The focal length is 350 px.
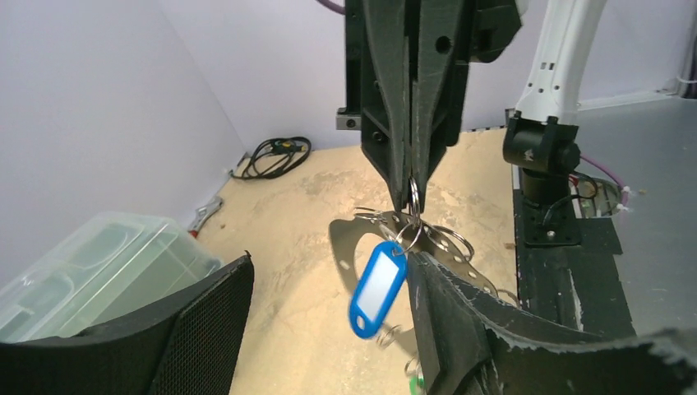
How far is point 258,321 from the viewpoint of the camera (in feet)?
1.817

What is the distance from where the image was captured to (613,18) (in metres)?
0.608

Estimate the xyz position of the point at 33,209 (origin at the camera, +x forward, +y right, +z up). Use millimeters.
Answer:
(588, -540, -15)

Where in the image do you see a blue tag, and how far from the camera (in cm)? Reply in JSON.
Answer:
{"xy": [377, 288], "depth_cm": 16.4}

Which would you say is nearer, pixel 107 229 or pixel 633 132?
pixel 107 229

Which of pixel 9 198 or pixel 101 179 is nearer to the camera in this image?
pixel 9 198

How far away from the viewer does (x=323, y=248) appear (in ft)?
2.078

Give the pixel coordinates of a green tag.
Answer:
(415,383)

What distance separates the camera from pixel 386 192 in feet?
2.289

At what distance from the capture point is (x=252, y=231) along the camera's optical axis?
2.431ft

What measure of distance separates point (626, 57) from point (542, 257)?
17.67 inches

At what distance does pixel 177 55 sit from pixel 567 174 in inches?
34.84

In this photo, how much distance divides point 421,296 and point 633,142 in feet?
2.122

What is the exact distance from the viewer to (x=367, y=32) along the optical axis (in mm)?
172

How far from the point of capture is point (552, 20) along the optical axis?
41.6 centimetres

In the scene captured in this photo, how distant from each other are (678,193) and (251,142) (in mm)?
966

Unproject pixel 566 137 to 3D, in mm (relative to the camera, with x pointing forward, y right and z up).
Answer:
(444, 270, 80)

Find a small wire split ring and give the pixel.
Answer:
(413, 198)

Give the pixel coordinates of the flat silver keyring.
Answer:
(470,265)

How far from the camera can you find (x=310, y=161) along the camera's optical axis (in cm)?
89.5

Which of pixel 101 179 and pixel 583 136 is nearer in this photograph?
pixel 583 136
